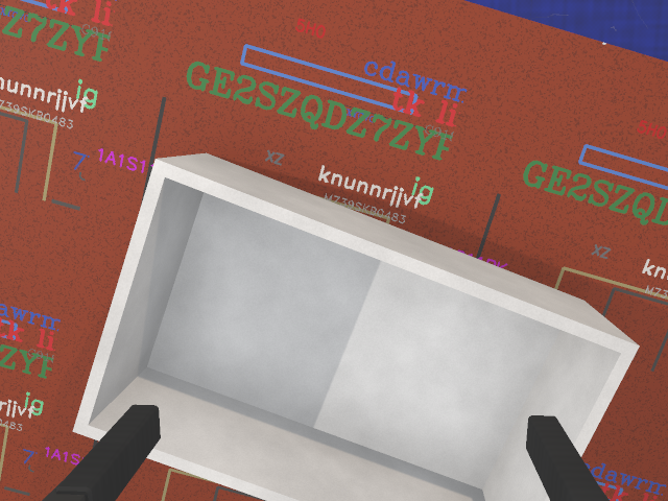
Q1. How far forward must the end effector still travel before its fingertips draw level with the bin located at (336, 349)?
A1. Around 19.3 cm to go.

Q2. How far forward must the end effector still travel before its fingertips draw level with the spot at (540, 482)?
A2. Around 13.7 cm to go.

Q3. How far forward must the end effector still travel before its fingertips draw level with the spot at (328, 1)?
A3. Around 19.6 cm to go.

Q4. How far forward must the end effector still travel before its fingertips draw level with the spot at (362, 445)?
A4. Around 19.3 cm to go.

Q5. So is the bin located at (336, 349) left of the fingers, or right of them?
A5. Easy: left.

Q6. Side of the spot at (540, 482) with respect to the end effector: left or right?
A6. From what I can see, right.

